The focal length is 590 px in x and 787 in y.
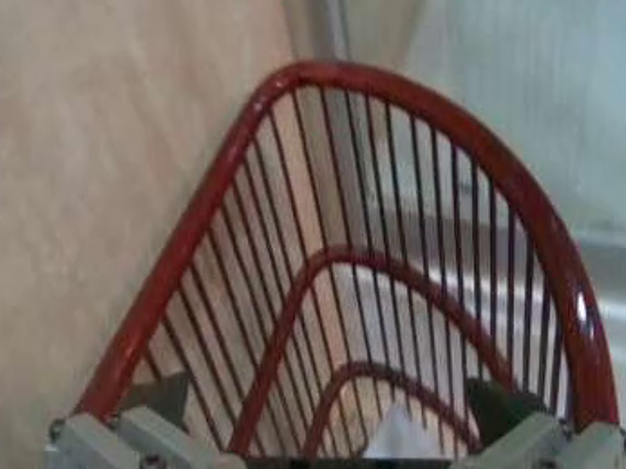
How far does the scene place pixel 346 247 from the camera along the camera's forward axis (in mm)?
459

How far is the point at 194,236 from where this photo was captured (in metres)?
0.340

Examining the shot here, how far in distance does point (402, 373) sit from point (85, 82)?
1.064 ft

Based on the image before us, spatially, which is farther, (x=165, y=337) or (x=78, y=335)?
(x=165, y=337)

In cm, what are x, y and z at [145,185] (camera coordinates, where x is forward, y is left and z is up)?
(32.8, 9.4, 2.1)

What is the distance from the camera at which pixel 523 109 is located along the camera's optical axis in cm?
47.5

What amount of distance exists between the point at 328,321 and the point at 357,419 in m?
0.092

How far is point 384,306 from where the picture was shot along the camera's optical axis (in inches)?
18.94

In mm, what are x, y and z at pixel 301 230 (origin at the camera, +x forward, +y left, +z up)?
(447, 9, 3)

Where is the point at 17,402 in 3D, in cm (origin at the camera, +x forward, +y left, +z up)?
(26.2, 13.3, -5.6)

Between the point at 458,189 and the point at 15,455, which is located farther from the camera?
the point at 458,189

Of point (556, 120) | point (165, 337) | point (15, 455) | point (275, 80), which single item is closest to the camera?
point (15, 455)

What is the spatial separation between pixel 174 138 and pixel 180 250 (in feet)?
0.173

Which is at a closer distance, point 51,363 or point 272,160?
point 51,363

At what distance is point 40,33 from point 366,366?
1.159ft

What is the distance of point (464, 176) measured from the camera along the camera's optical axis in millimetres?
358

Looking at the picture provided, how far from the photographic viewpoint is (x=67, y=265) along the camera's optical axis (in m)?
0.280

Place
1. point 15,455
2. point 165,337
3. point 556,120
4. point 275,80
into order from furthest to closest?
point 556,120, point 275,80, point 165,337, point 15,455

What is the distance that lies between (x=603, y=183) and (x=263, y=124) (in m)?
0.285

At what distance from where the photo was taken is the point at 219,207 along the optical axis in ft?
1.193

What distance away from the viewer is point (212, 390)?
1.253 feet

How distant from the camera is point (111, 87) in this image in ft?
0.963
